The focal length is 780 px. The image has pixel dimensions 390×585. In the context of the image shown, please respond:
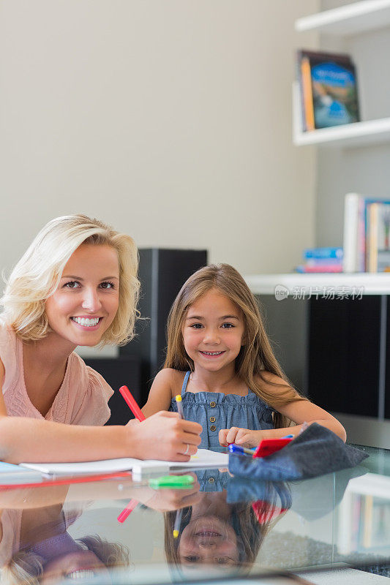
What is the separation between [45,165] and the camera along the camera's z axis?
9.07ft

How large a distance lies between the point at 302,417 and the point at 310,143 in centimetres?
190

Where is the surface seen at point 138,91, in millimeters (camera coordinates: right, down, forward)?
(-216, -771, 2982)

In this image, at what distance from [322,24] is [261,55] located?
1.02ft

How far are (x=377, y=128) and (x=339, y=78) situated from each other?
1.21ft

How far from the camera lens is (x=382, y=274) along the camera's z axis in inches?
104

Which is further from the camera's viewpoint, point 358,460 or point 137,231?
point 137,231

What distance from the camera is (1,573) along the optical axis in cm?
57

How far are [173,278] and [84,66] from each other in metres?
0.85

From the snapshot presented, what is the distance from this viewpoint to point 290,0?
3383 mm

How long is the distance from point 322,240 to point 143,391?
1.22 metres

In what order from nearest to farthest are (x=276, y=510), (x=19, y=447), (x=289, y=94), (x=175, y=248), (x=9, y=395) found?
(x=276, y=510) → (x=19, y=447) → (x=9, y=395) → (x=175, y=248) → (x=289, y=94)

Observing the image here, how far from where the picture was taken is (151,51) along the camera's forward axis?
9.88 ft

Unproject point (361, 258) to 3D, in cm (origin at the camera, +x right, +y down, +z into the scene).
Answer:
(60, -12, 282)

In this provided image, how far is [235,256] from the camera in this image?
325 cm

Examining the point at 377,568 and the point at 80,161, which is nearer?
the point at 377,568

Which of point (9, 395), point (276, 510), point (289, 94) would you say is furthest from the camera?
point (289, 94)

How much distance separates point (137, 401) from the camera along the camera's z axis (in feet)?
8.55

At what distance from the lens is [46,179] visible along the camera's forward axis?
9.08ft

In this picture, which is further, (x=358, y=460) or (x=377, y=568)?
(x=377, y=568)

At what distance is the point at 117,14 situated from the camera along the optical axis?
9.59ft

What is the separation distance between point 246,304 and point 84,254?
41cm

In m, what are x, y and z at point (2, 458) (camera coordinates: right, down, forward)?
(-0.25, 0.22, 1.01)
